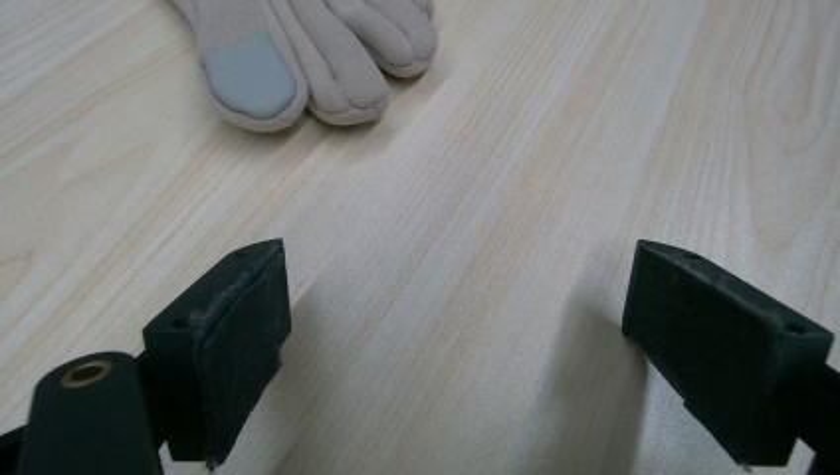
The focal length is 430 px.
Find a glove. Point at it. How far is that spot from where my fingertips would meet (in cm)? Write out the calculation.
Where the fingertips would meet: pixel (459, 262), depth ≈ 11.2 cm
Glove: pixel (292, 54), depth ≈ 12.4 cm
Ahead = object depth − fingertip depth = 12.4 − 11.2 = 1.2 cm
Right of the fingertips ≈ -4.7 cm
Down from the fingertips ≈ -6.0 cm
Distance = √(ahead² + right² + down²) = √(1.2² + (-4.7)² + (-6.0)²) = 7.7 cm
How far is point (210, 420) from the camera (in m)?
0.062
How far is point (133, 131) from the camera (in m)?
0.131
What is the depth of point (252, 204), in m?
0.119
